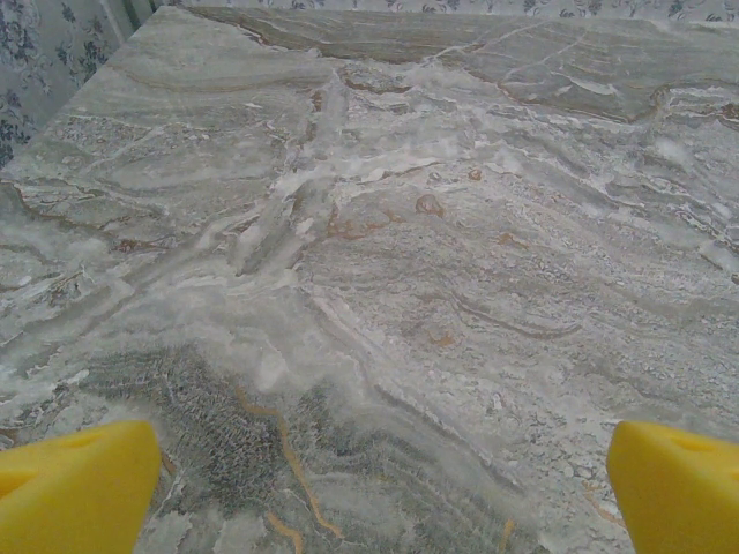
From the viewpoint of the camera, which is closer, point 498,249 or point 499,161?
point 498,249

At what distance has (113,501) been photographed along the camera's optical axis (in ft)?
0.25

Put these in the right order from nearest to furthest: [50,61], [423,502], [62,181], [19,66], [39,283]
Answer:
[423,502], [39,283], [62,181], [19,66], [50,61]

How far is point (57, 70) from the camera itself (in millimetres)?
342

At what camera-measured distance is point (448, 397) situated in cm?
16.3

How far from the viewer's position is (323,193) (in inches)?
9.09

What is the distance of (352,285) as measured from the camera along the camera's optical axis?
19.5cm

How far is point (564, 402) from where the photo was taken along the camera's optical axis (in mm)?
160

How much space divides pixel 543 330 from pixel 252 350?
4.51 inches

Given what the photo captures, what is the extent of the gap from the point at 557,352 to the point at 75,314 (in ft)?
0.65

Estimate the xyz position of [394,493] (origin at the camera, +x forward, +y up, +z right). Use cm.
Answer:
(14.3, -6.9, 0.6)

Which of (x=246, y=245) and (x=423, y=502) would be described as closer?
(x=423, y=502)

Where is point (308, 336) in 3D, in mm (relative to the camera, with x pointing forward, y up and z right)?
(180, -23, -26)

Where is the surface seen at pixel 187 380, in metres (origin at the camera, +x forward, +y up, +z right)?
(0.169, -0.038, -0.070)

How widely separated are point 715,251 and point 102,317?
0.882ft

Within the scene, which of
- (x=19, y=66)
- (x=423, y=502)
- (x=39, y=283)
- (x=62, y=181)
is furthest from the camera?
(x=19, y=66)

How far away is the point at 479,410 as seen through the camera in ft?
0.52

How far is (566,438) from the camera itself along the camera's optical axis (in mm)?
153

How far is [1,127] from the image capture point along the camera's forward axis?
0.987ft

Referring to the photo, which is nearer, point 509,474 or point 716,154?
point 509,474

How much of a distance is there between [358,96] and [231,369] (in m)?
0.19

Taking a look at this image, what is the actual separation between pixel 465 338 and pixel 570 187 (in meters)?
0.11

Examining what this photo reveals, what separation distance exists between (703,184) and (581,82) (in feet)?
0.35
